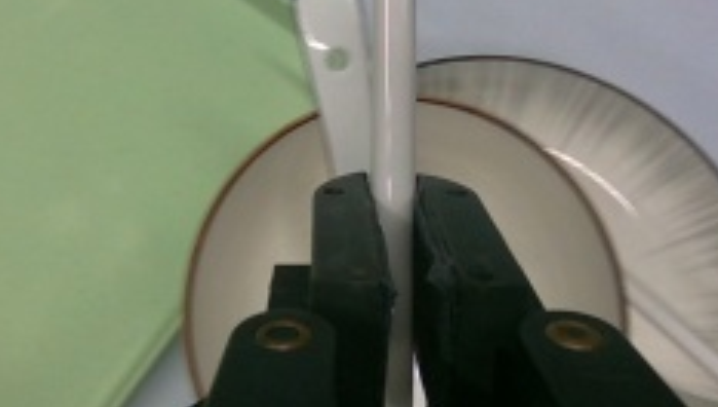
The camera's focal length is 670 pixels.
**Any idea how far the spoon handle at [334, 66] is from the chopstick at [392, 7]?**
0.077 m

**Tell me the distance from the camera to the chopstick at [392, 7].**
0.096 m

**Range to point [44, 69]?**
0.252 m

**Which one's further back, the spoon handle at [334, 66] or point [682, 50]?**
Point [682, 50]

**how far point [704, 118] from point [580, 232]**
0.108 m

